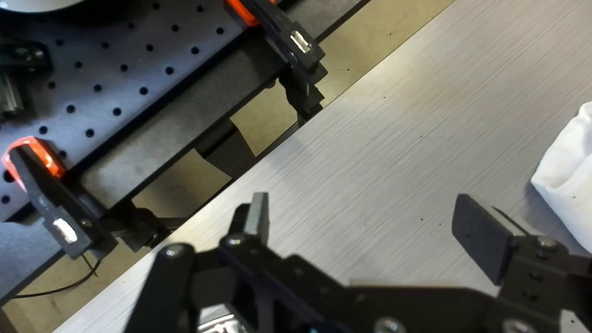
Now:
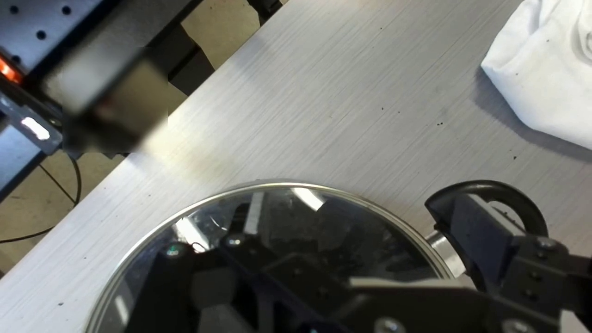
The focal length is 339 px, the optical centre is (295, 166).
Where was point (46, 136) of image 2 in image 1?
[74, 238]
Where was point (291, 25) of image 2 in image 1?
[330, 129]
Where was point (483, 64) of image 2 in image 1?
[533, 179]
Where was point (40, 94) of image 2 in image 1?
[78, 187]
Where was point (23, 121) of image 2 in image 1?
[55, 222]
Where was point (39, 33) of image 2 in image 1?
[88, 131]
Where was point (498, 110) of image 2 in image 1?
[553, 230]
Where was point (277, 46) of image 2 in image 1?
[314, 149]
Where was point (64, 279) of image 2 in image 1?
out of view
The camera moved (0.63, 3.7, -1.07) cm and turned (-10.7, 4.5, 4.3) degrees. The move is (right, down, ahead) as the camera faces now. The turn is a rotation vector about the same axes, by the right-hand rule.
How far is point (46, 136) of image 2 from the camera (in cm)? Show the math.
In image 1: (74, 238)
Lens distortion: small
Without the rotation = (74, 238) rotated by (10.7, -4.5, -4.3) degrees = (45, 194)
Parallax in y = 194 - 136 = 58 px
Pixels from centre = 194 - 166 = 28 px
Depth = (focal length × move down - pixels from centre × move ahead) / parallax = (339 × 3.7 - 28 × (-1.07)) / 58 = (1254.3 - (-29.96)) / 58 = 1284.26 / 58 = 22.1 cm
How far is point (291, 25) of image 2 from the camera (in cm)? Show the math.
In image 1: (330, 129)
Lens distortion: small
Without the rotation = (330, 129) rotated by (10.7, -4.5, -4.3) degrees = (299, 62)
Parallax in y = 62 - 25 = 37 px
Pixels from centre = 62 - 166 = -104 px
Depth = (focal length × move down - pixels from centre × move ahead) / parallax = (339 × 3.7 - (-104) × (-1.07)) / 37 = (1254.3 - 111.28) / 37 = 1143.02 / 37 = 30.9 cm
